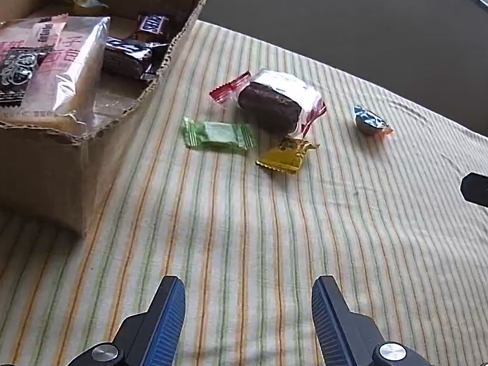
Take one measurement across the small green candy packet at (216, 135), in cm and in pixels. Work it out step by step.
Actual size ≈ 5.1 cm
Endpoints: (182, 132), (256, 140)
Size in the image = sqrt((256 - 182)^2 + (140 - 132)^2) = 74 px
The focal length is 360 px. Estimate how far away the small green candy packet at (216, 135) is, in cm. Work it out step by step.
Distance = focal length * actual size / size in the image = 360 * 5.1 / 74 = 24.8 cm
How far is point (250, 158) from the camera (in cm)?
23.2
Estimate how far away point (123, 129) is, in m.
0.132
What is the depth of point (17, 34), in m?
0.169
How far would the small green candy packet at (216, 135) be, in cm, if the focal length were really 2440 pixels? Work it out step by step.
Distance = focal length * actual size / size in the image = 2440 * 5.1 / 74 = 168.2 cm
